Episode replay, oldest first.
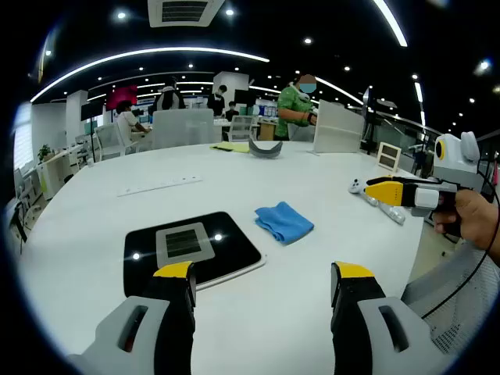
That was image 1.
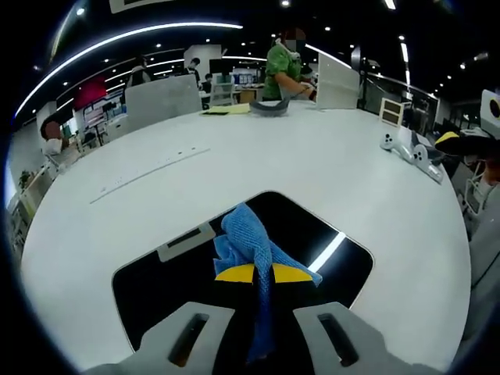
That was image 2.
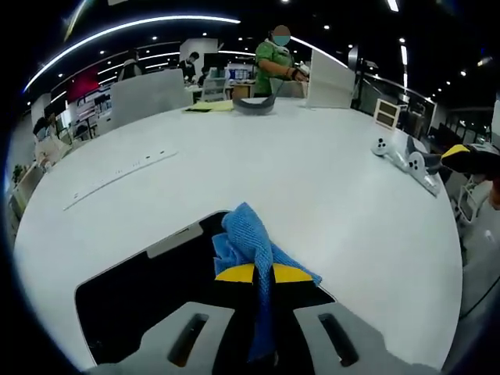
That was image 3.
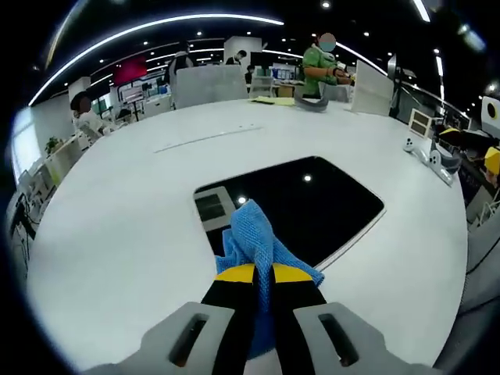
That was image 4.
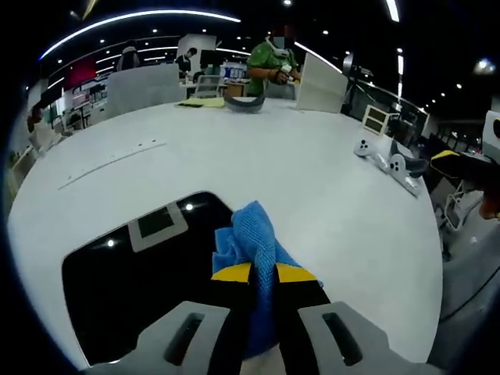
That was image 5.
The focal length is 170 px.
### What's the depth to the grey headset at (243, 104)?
around 56.2cm

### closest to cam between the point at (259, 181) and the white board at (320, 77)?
the point at (259, 181)

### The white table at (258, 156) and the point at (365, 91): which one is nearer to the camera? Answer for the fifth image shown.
the white table at (258, 156)

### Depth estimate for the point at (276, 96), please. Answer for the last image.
around 128.1cm

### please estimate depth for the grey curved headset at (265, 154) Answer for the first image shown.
around 77.2cm

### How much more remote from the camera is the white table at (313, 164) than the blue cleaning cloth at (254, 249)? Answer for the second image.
around 17.5cm

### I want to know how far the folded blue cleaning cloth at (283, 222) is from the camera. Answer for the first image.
around 31.7cm

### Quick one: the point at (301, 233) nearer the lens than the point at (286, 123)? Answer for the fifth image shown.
yes

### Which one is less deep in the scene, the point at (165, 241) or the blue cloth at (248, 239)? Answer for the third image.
the blue cloth at (248, 239)

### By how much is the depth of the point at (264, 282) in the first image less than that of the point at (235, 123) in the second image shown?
33.0cm

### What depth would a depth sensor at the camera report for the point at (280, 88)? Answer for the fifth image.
around 125.5cm

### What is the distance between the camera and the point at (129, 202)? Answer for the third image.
around 18.5cm

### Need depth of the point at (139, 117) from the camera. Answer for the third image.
around 64.2cm

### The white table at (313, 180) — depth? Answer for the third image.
around 24.6cm

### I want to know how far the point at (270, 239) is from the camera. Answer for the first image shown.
around 28.4cm

